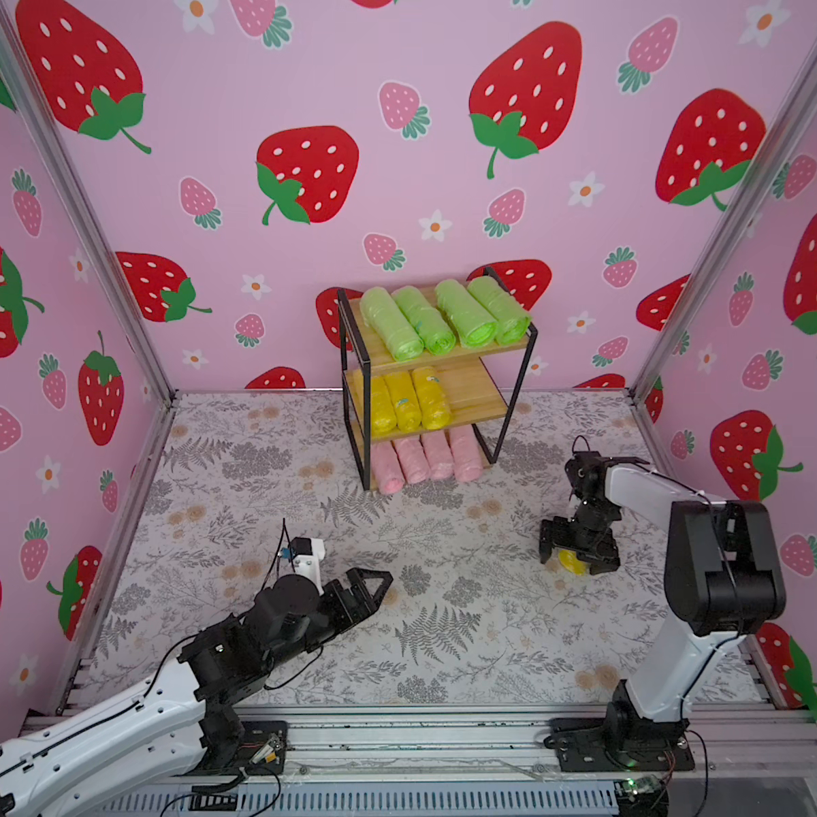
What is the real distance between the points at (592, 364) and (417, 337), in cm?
63.2
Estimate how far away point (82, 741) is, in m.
0.472
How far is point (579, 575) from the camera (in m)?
0.926
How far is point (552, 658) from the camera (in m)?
0.841
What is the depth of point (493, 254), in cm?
99.2
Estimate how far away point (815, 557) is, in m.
0.765
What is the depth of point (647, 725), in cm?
63.5
